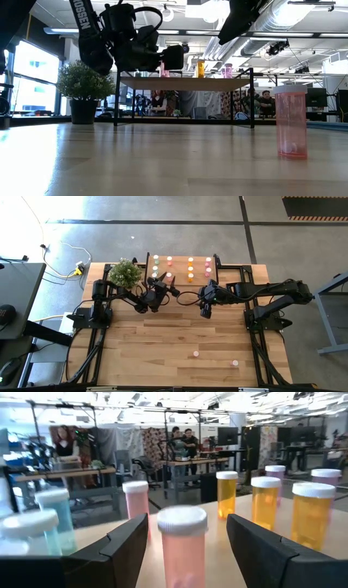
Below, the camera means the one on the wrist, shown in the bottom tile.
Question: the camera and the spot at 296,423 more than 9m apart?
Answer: no

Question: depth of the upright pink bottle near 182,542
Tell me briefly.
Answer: About 0.09m.

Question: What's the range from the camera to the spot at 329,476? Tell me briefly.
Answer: It's 0.21m away.

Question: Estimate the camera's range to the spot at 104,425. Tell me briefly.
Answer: 3.42m.

